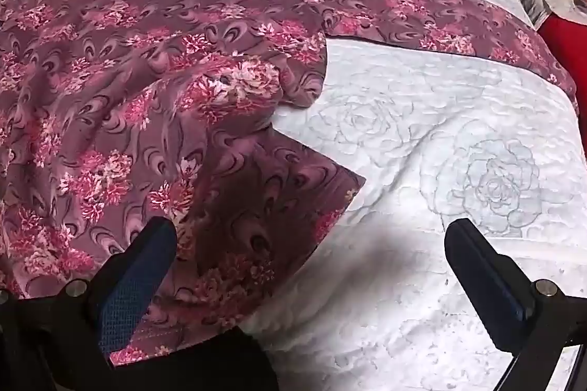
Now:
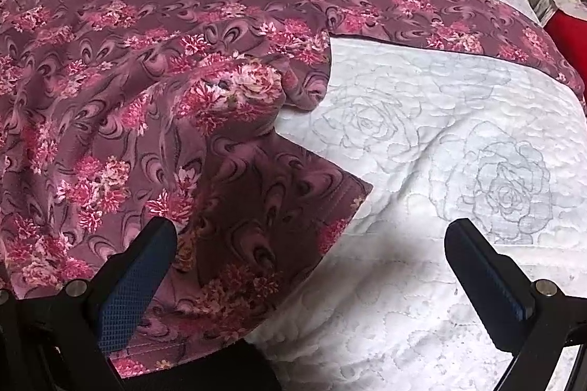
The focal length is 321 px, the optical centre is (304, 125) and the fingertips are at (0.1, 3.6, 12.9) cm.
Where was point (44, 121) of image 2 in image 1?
[47, 116]
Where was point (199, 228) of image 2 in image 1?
[199, 218]
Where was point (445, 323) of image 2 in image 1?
[436, 312]
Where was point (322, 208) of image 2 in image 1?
[317, 199]
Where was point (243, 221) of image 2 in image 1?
[242, 211]
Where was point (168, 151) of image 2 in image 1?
[171, 143]
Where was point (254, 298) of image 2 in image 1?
[251, 285]
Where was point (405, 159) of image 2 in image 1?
[397, 154]
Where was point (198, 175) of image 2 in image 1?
[199, 166]
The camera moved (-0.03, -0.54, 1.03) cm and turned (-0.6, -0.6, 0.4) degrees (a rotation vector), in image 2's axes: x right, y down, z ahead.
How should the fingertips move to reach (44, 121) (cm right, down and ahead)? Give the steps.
In image 1: (47, 116)
Lens distortion: too large to triangulate
Estimated depth ≈ 21.2 cm
Right of the camera ≈ -22.8 cm
Down from the camera ≈ -0.3 cm
From the fingertips = (right, down, depth) − fingertips = (-22.8, -0.3, 21.2) − (0.1, 3.6, 12.9) = (-22.9, -3.9, 8.3) cm
Between the fingers? no
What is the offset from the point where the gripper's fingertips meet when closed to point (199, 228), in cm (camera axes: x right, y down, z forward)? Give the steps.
In image 1: (199, 218)
Lens distortion: too large to triangulate
Estimated depth ≈ 18.6 cm
Right of the camera ≈ -6.6 cm
Down from the camera ≈ 6.5 cm
From the fingertips = (right, down, depth) − fingertips = (-6.6, 6.5, 18.6) − (0.1, 3.6, 12.9) = (-6.7, 2.9, 5.7) cm
Between the fingers? no
